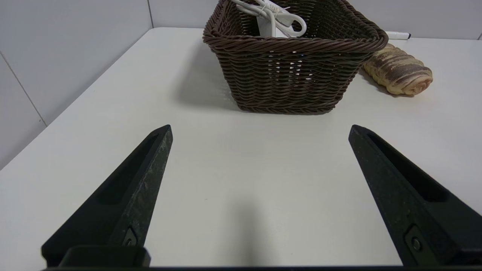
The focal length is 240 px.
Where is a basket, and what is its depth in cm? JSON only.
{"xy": [298, 75], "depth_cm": 27.6}
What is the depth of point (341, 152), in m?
0.285
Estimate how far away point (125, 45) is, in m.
0.495
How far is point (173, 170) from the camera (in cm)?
26.5
